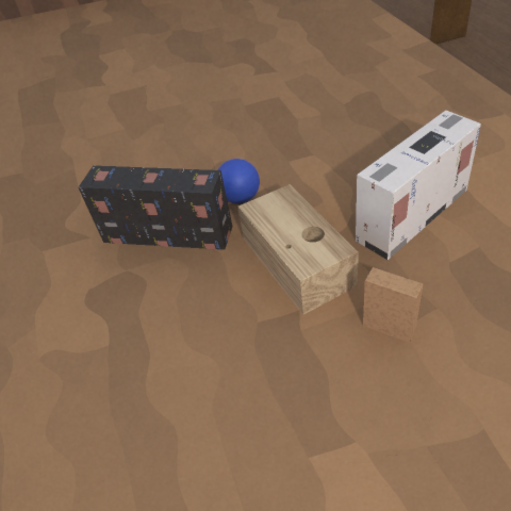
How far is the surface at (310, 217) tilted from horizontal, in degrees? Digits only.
0
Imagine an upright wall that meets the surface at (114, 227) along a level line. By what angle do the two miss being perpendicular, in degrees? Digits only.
90
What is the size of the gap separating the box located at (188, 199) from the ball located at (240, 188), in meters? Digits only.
0.03
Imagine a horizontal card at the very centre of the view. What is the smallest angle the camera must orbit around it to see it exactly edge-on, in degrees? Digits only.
45
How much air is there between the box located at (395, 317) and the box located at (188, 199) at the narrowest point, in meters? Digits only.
0.19
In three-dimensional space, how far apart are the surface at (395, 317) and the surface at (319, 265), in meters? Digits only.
0.09
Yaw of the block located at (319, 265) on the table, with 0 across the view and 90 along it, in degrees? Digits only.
62
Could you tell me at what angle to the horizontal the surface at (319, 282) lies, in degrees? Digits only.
90
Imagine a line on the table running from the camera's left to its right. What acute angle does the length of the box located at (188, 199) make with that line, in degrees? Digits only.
11
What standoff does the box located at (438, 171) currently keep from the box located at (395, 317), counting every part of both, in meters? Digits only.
0.08
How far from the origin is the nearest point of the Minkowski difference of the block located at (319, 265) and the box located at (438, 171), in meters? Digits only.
0.04
